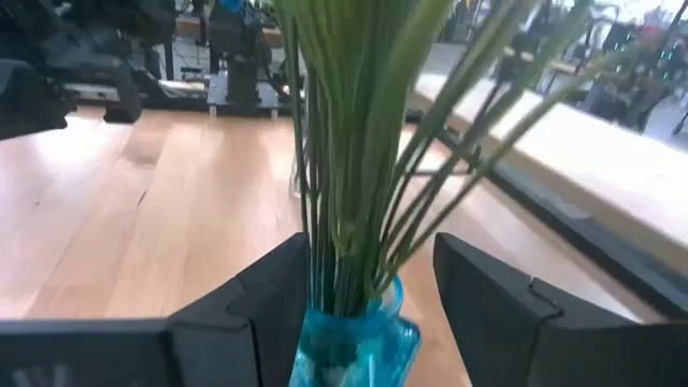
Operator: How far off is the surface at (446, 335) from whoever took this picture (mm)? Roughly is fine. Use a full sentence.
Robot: Measured from the camera, the surface at (446, 335) is 272 millimeters away.
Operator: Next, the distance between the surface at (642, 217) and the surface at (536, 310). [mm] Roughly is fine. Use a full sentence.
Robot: From the surface at (642, 217) to the surface at (536, 310) it is 154 millimeters.
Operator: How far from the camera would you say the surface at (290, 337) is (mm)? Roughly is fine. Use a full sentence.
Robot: The distance from the camera to the surface at (290, 337) comes out to 82 millimeters.
